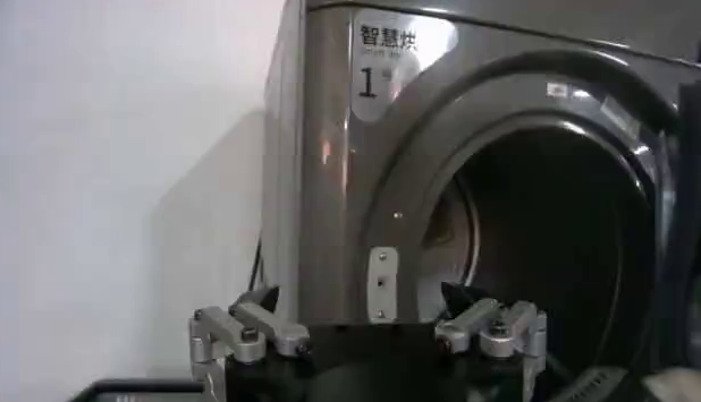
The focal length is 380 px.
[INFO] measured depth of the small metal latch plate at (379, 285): 16.2 inches.
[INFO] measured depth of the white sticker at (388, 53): 16.2 inches.
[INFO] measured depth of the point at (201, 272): 41.5 inches.
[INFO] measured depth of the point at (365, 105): 15.9 inches.
